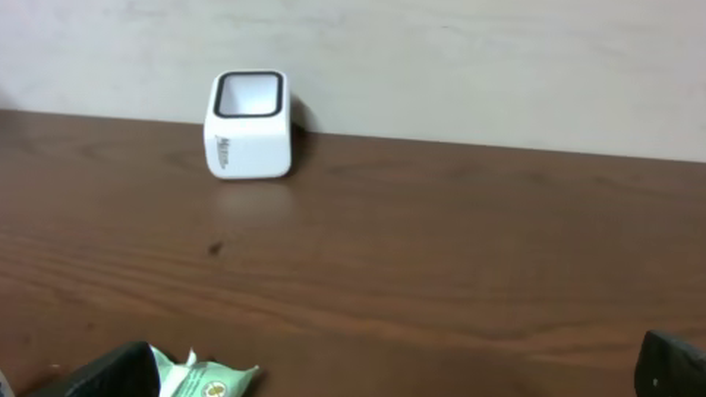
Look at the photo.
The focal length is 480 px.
Query: When rendering a z-buffer whose values increase with distance from the camera, which has the smaller value, the green packet @ x=202, y=390 or the white barcode scanner?
(a) the white barcode scanner
(b) the green packet
Result: b
Query: Pushing the green packet @ x=202, y=390 rightward: does that bring it nearer the image centre?
(a) no
(b) yes
Result: b
